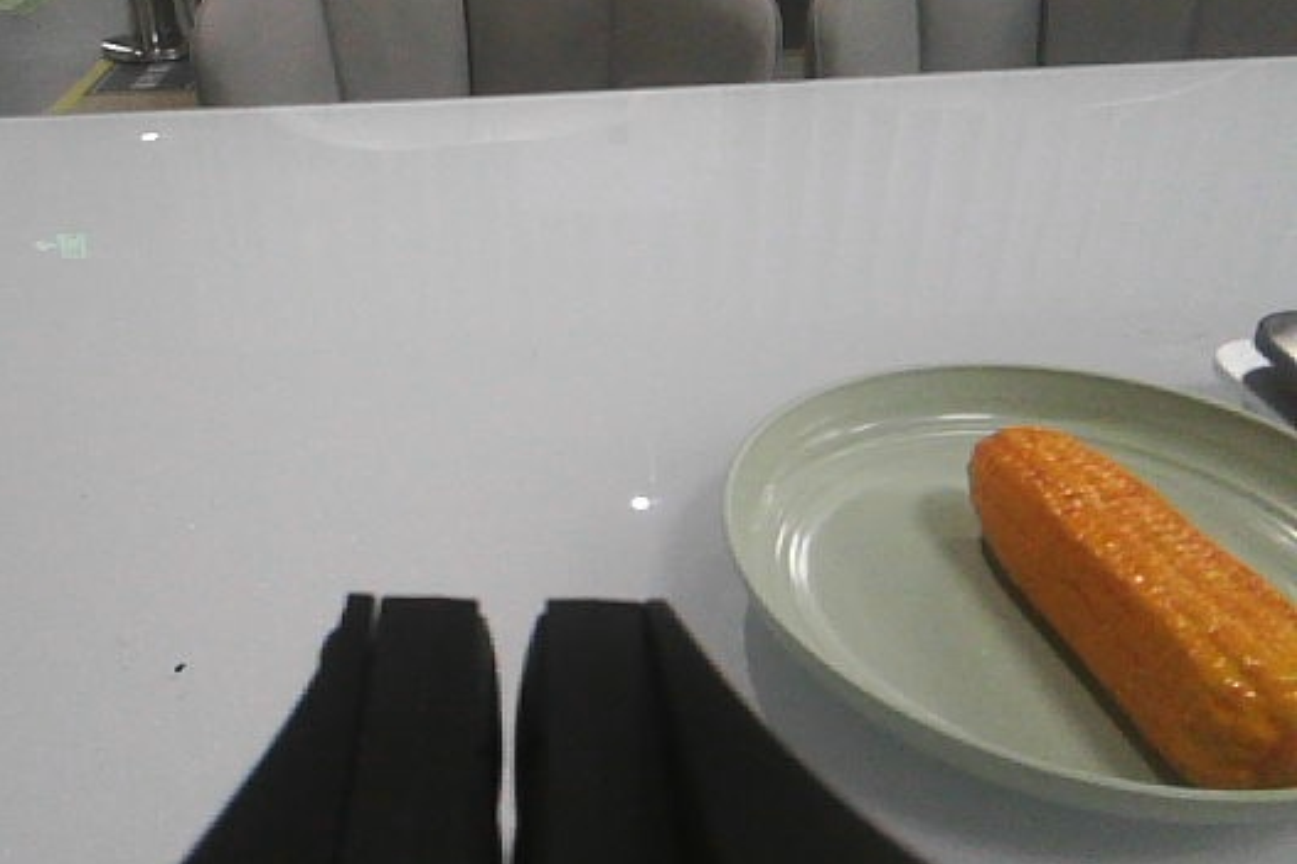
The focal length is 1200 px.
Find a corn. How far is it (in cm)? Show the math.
Position in the image: (1180, 628)
Opposite edges: (1085, 665), (1210, 540)
Size in the image = √((1210 − 1085)² + (665 − 540)²) = 177 px
Physical size ≈ 4.6 cm
Depth = focal length × physical size / size in the image = 1200 × 4.6 / 177 = 31.2 cm
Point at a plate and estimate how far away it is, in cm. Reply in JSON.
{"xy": [850, 518], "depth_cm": 38.8}
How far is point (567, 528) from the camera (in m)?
0.408
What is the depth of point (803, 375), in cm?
49.1
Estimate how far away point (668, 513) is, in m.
0.412
